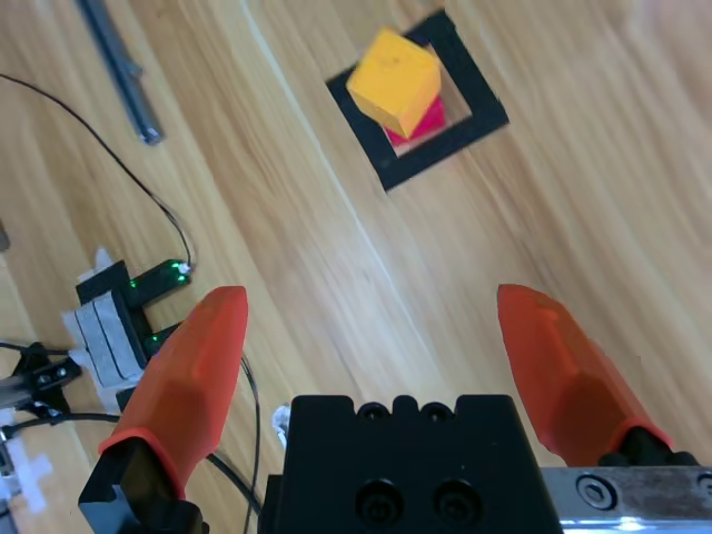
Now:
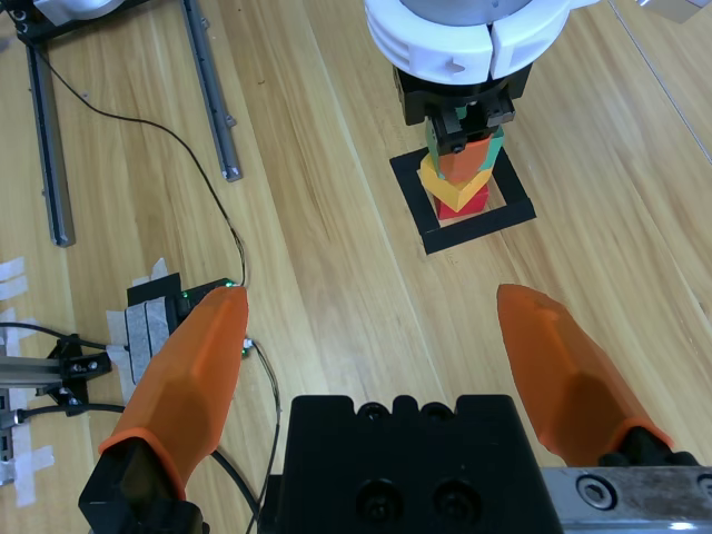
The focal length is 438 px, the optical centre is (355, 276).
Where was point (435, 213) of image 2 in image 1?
[388, 139]
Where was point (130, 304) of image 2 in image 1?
[82, 302]
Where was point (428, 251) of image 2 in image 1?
[387, 187]
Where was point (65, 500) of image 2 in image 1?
[70, 501]
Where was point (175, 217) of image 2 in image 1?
[104, 198]
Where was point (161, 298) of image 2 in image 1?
[108, 293]
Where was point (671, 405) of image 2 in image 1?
[687, 323]
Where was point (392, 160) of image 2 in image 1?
[328, 82]
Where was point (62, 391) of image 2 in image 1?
[37, 404]
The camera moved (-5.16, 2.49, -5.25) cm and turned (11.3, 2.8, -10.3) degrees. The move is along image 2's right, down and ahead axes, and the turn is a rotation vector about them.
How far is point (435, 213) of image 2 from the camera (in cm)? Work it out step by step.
Same point in image 1: (388, 139)
Lens distortion: small
With the camera's turn undone = (388, 139) rotated by (-11.3, -2.8, 10.3) degrees = (381, 235)
Disparity in x = 381 - 435 = -54 px
Pixels from centre = 381 - 355 = 26 px
Depth = (focal length * move right - pixels from centre * move ahead) / disparity = (438 * (-5.16) - 26 * (-5.25)) / (-54) = (-2260.08 - (-136.5)) / (-54) = -2123.58 / (-54) = 39.3 cm
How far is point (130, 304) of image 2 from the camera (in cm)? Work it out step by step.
Same point in image 1: (82, 302)
Lens distortion: small
With the camera's turn undone = (82, 302) rotated by (-11.3, -2.8, 10.3) degrees = (37, 338)
Disparity in x = 37 - 130 = -93 px
Pixels from centre = 37 - 355 = -318 px
Depth = (focal length * move right - pixels from centre * move ahead) / disparity = (438 * (-5.16) - (-318) * (-5.25)) / (-93) = (-2260.08 - 1669.5) / (-93) = -3929.58 / (-93) = 42.3 cm
